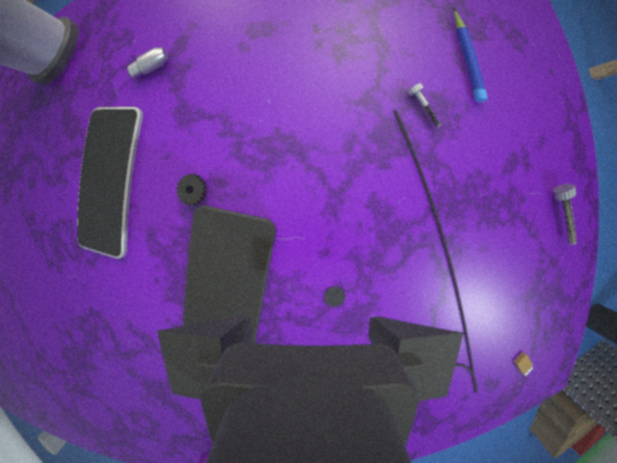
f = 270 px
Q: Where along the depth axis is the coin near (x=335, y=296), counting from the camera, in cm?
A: ~22.8 cm
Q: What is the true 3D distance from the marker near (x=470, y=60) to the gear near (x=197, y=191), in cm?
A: ~27.3 cm
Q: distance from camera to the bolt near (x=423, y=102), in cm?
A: ~19.6 cm
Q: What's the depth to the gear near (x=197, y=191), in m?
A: ~0.206 m
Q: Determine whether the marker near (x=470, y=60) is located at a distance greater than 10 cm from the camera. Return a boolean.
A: true
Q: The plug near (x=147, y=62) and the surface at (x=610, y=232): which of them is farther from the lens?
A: the surface at (x=610, y=232)
